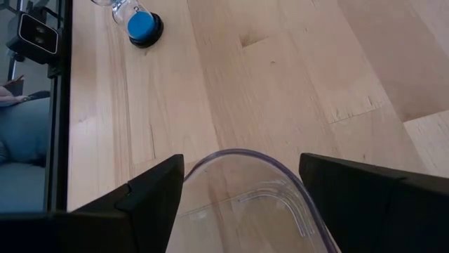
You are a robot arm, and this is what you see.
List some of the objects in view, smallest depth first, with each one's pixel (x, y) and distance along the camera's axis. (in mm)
clear bottle: [143, 27], 264 mm
black camera: [29, 37], 281 mm

